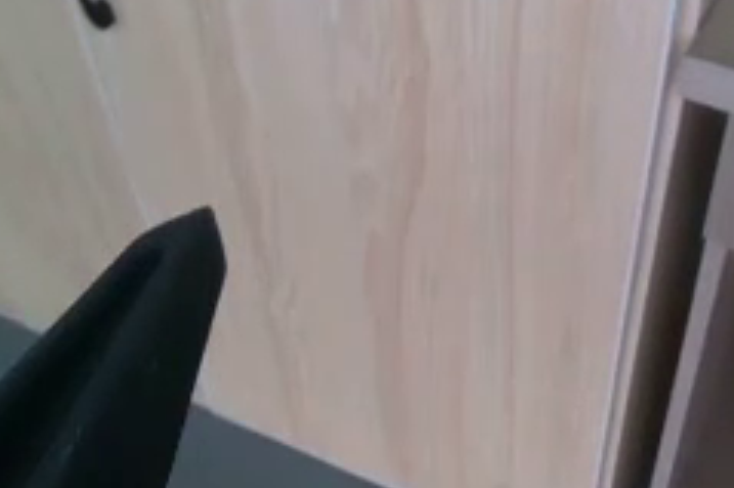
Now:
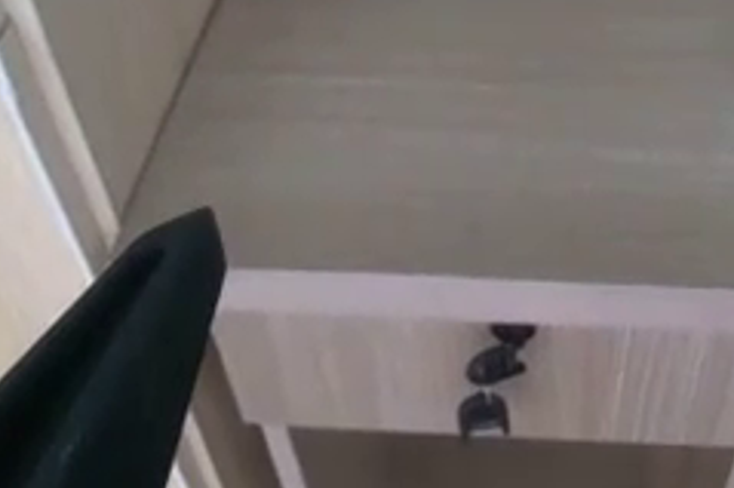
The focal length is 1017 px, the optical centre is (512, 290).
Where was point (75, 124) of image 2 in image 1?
out of view
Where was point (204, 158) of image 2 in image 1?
out of view
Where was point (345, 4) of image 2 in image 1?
out of view
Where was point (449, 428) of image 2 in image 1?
out of view
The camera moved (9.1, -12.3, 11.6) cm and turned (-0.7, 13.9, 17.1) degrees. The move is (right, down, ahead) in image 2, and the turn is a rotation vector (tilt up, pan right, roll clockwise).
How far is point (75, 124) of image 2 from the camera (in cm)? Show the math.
Same point in image 1: out of view, so can't triangulate
Depth: about 39.7 cm
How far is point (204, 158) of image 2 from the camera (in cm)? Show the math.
Same point in image 1: out of view, so can't triangulate
Depth: about 47.1 cm
